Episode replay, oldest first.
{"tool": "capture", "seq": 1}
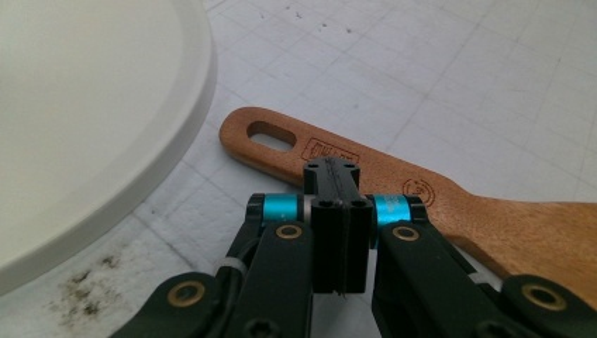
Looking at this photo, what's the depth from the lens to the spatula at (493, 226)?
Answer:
109 millimetres
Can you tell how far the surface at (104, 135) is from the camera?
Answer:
110 millimetres
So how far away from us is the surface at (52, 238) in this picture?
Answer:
91 millimetres
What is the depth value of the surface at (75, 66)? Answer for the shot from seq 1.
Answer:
126 millimetres
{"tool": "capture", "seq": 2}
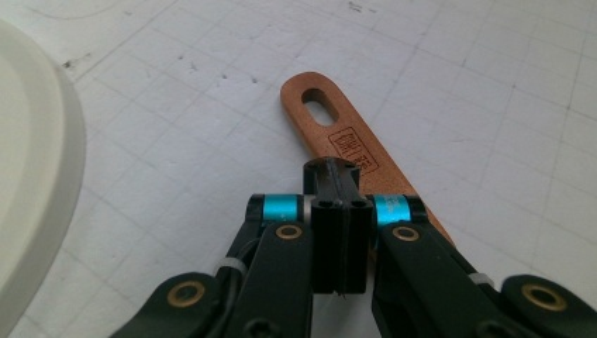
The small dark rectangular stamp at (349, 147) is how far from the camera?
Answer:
105 millimetres
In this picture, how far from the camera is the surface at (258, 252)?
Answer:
61 millimetres
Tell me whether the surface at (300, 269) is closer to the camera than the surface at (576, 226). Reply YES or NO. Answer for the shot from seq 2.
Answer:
YES
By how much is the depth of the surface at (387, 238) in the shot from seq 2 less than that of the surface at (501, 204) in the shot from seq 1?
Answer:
49 millimetres
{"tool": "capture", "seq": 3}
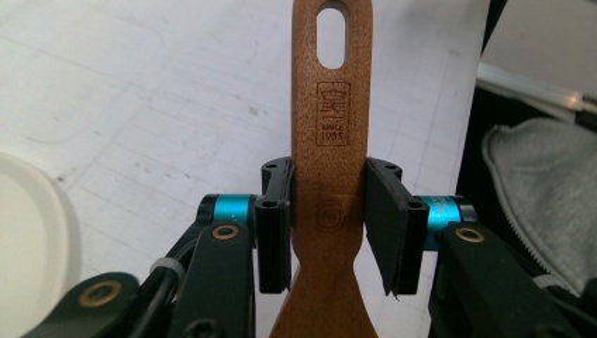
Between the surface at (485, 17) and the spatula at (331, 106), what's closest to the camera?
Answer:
The spatula at (331, 106)
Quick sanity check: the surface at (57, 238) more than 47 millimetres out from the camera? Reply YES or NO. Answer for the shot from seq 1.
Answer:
YES
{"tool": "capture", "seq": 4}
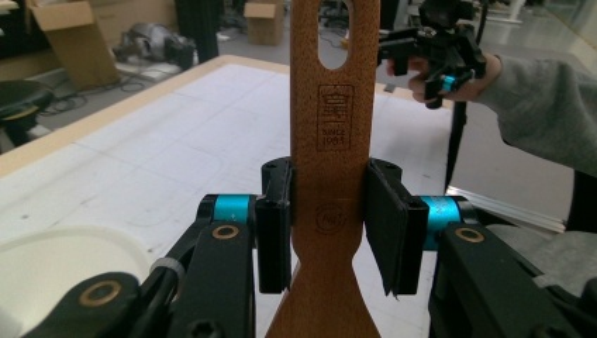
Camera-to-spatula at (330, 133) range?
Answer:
88 millimetres
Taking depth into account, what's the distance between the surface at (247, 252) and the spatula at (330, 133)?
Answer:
42 millimetres
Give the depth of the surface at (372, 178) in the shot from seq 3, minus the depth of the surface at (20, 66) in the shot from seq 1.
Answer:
-34 millimetres
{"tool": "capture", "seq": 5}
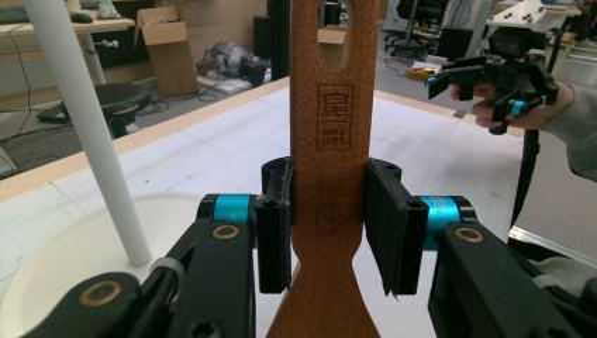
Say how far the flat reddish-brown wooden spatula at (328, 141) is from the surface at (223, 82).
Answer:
2737 millimetres
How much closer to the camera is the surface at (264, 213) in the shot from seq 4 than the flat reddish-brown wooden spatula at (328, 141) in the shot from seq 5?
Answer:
21 millimetres
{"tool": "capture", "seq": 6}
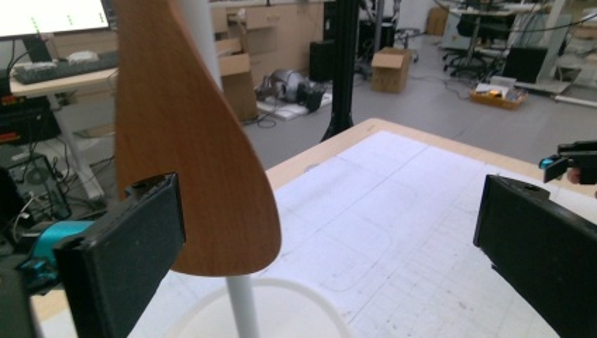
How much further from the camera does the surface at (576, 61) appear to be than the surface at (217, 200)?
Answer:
3109 millimetres
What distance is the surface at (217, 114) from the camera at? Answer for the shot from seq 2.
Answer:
131 millimetres
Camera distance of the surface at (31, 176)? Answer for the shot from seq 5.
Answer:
406 millimetres
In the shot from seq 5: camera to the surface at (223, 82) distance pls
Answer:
2644 millimetres
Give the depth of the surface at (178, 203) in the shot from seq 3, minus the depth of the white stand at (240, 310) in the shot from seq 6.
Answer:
-33 millimetres
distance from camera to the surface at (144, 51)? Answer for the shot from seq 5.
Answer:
2573 millimetres
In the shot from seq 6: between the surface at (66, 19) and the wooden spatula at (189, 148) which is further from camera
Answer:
The surface at (66, 19)
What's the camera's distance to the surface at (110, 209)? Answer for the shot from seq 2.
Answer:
111 millimetres
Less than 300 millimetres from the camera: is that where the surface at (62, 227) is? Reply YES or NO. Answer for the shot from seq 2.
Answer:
YES
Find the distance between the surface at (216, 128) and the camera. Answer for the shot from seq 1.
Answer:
128 millimetres
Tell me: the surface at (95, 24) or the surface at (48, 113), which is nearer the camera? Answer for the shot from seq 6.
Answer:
The surface at (95, 24)
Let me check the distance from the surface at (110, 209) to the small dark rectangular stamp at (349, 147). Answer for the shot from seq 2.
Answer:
89 millimetres
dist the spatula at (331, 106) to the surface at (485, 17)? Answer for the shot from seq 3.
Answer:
316 millimetres
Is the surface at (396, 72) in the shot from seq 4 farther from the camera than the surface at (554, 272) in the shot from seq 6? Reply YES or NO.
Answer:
YES
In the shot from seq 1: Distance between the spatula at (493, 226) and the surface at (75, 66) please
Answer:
176 millimetres
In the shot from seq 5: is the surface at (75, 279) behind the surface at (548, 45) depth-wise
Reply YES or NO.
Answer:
NO
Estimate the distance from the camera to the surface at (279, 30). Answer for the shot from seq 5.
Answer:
1514 millimetres
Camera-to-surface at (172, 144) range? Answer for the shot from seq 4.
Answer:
450 millimetres
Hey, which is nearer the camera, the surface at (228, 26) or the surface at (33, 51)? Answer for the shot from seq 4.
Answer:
The surface at (33, 51)
